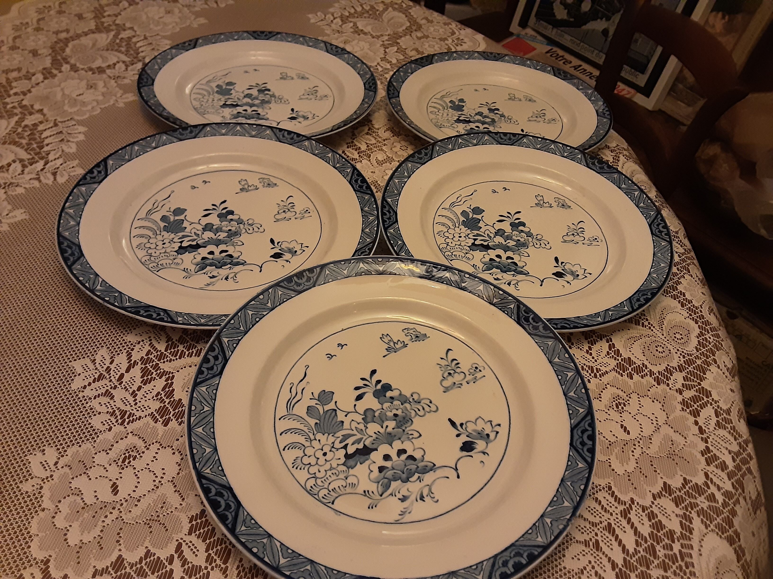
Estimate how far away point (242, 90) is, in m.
0.669
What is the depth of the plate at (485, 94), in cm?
70.9
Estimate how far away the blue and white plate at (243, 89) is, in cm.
68.2
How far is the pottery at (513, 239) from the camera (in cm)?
55.0
